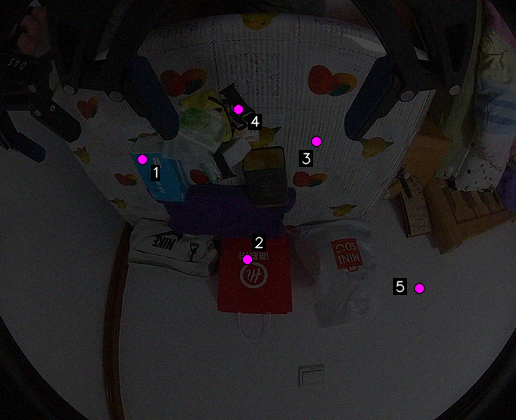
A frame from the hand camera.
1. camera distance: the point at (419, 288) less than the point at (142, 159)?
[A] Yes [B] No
[B]
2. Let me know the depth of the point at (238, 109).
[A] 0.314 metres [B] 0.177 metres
[A]
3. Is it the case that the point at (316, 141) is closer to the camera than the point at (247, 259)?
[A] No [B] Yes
[B]
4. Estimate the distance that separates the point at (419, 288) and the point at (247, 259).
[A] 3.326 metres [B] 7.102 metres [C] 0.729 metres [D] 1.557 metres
[C]
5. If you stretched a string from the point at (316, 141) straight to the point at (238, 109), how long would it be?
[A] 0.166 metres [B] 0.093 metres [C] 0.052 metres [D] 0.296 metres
[A]
